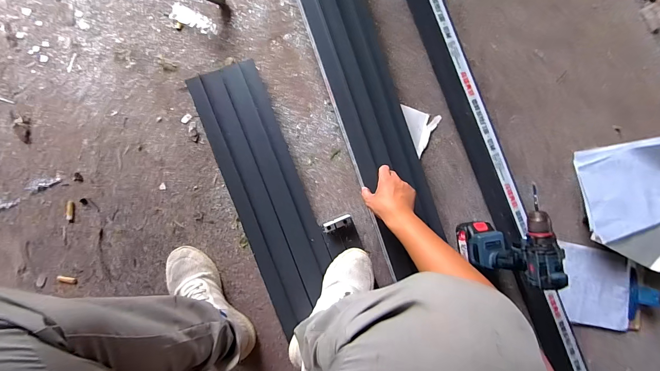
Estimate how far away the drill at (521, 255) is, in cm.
64.2
